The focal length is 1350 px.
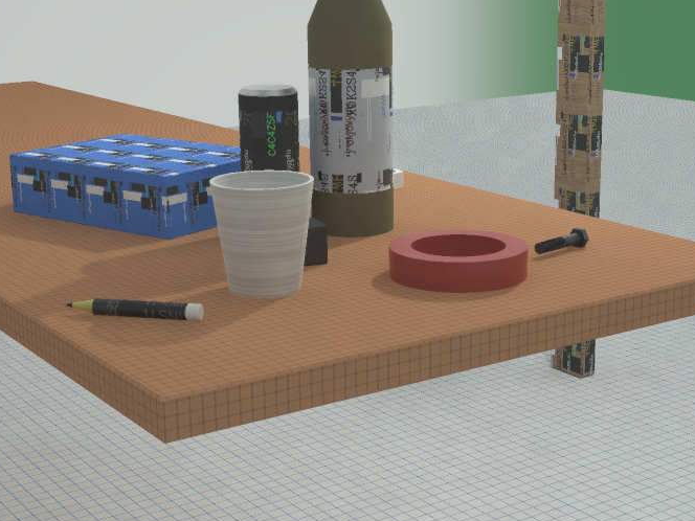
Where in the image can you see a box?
(124, 183)

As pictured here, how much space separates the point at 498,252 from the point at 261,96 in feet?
0.875

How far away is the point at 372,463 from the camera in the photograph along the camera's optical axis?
2.333m

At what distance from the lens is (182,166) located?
4.093 feet

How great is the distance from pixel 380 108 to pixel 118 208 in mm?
261

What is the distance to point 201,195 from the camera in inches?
48.96

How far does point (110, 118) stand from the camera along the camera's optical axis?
197.6cm

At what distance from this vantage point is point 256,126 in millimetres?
1185

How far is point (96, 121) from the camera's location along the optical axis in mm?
1947

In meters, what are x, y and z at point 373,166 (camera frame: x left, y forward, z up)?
(-0.023, 1.207, 0.083)

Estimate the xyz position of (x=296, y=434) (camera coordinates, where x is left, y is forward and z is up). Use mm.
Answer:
(93, 2470, -318)

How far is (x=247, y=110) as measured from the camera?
1.187 meters

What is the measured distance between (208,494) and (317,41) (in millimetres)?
1199

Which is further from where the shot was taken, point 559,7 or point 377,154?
point 559,7

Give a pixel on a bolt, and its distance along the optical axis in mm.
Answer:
(557, 244), 1142 mm

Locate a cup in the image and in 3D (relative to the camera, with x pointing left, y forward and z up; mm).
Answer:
(263, 229), at (63, 1005, 23)

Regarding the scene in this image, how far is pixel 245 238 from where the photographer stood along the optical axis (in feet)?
3.312

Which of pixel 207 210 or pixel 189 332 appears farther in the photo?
pixel 207 210

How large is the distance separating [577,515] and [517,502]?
0.330 ft

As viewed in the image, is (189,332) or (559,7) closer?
(189,332)
